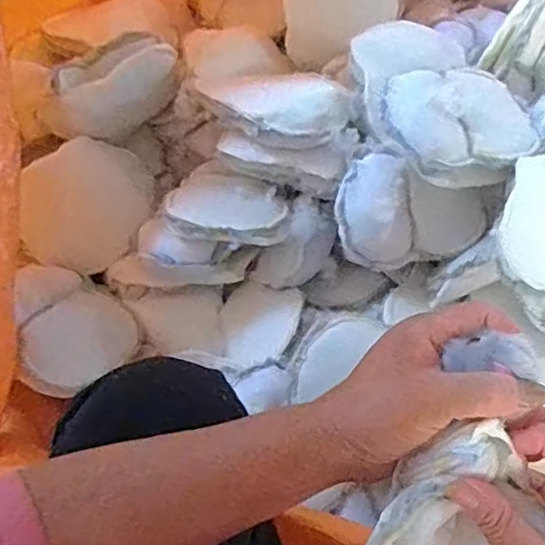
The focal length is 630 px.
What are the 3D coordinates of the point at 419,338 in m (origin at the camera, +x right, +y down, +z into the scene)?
(0.082, 0.038, 0.338)

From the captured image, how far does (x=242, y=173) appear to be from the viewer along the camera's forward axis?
733 millimetres

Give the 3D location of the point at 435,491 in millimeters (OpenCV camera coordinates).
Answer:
(86, 116, 311)

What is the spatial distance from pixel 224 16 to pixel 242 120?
0.33 meters

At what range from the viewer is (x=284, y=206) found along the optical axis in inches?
29.26

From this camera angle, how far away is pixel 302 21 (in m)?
0.87

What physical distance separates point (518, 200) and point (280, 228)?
25.2cm

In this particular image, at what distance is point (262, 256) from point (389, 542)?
1.746ft

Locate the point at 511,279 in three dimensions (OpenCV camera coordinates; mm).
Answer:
(241, 10, 610)

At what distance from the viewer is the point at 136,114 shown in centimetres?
87.0

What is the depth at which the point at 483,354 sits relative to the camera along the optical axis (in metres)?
0.32

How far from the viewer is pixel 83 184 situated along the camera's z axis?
0.86 m

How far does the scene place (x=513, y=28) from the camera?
76.2 centimetres

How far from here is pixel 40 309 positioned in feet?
2.47

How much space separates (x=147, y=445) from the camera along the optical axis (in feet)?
1.20

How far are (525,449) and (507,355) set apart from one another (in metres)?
0.05
